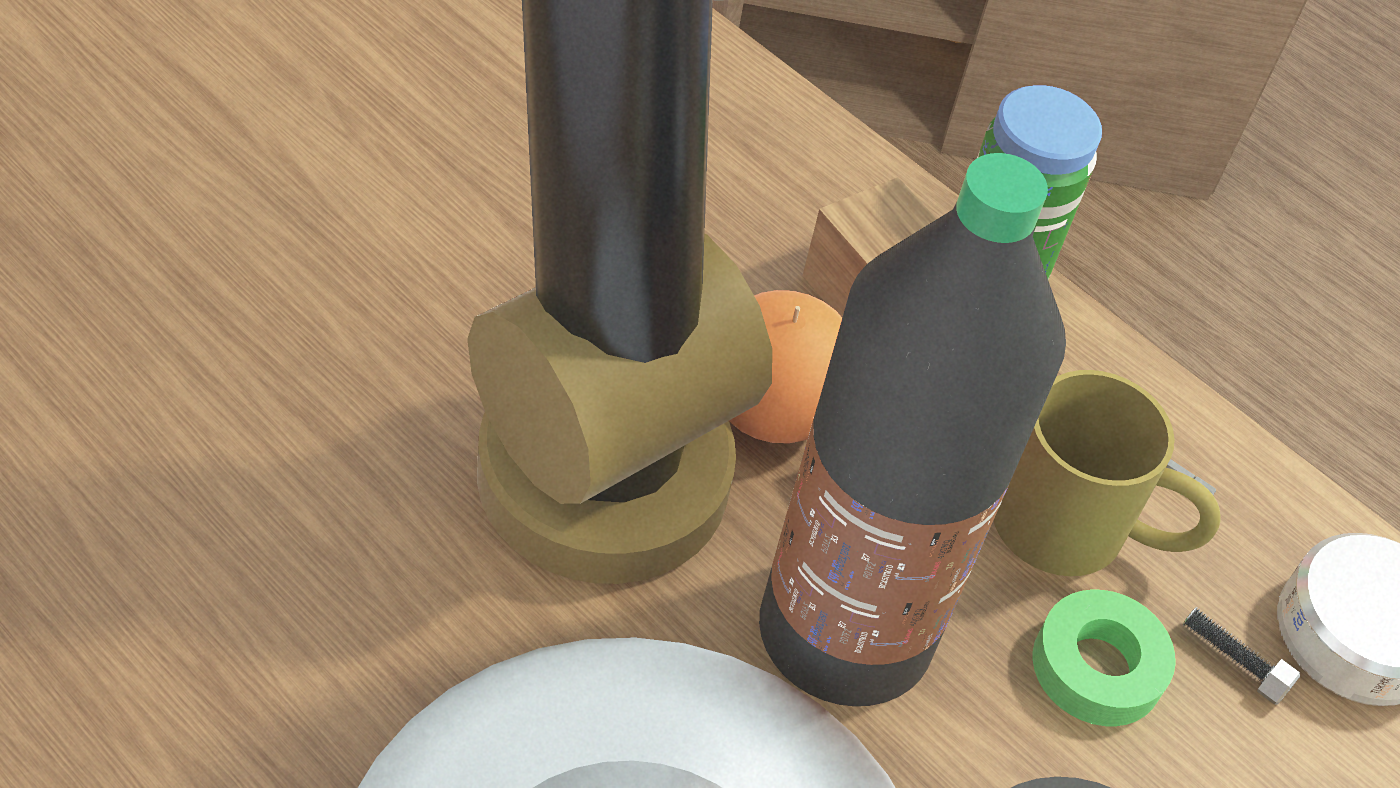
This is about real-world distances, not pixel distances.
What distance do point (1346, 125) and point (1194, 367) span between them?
1.632 ft

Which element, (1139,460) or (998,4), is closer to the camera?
(1139,460)

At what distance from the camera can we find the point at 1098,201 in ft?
7.15

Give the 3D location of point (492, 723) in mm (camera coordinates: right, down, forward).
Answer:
(-94, 150, 840)

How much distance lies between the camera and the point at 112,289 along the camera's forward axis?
0.98 meters

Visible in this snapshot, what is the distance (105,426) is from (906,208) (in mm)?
438

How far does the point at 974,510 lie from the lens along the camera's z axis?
76.5 cm

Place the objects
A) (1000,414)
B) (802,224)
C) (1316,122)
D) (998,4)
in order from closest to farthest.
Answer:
(1000,414)
(802,224)
(998,4)
(1316,122)

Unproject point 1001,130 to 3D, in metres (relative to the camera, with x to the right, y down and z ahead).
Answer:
(0.159, -0.139, 0.973)

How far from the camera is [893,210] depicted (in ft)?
3.33

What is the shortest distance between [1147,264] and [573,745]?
4.711 ft

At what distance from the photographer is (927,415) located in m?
0.71

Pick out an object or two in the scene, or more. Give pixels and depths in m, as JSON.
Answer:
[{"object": "bolt", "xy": [1268, 674], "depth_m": 0.908}]

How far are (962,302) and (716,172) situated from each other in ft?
1.41

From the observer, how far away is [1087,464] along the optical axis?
0.98 meters

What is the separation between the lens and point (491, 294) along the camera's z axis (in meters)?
1.01

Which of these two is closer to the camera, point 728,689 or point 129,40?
point 728,689

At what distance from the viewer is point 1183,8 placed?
6.531ft
